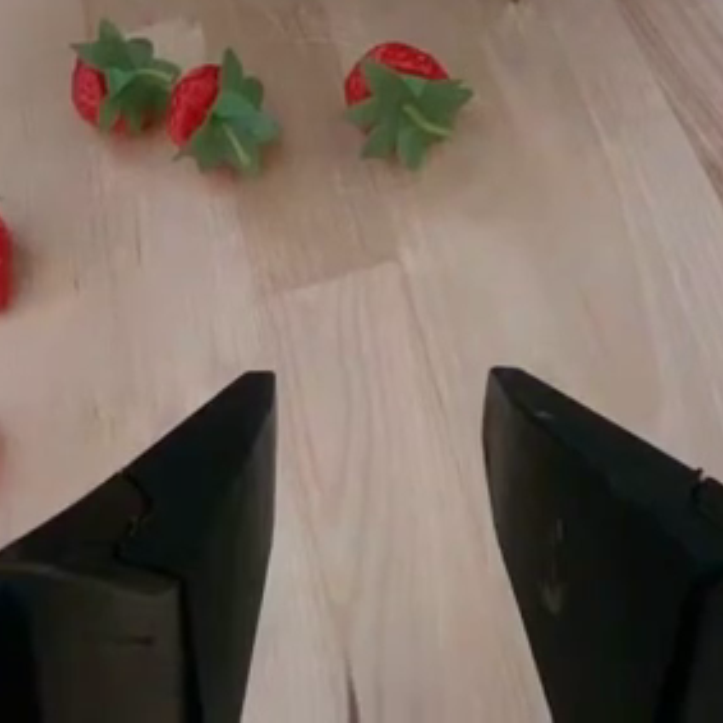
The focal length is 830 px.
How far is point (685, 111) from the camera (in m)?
0.26
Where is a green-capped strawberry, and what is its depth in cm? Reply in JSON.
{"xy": [223, 126], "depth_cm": 26.3}
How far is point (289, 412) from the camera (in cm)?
24.3
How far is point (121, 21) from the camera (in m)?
0.33
